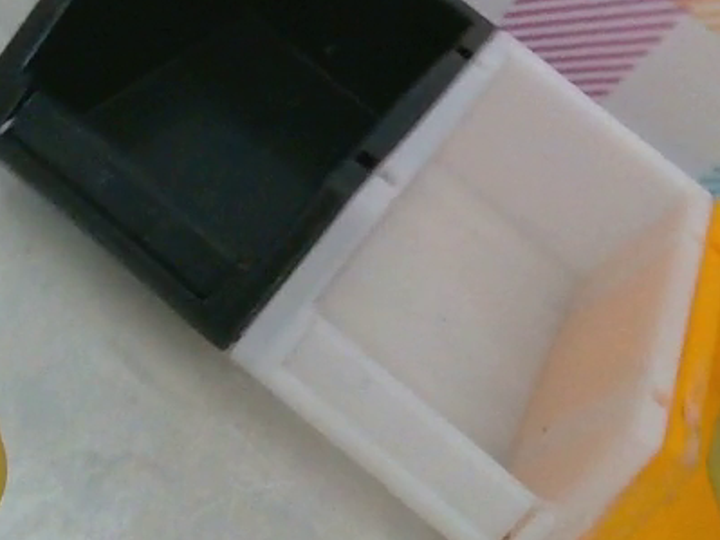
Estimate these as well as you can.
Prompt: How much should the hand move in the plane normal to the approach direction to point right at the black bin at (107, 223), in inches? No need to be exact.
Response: 3 inches to the left, then 2 inches down

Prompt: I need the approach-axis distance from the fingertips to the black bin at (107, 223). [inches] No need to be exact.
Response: ~5 inches

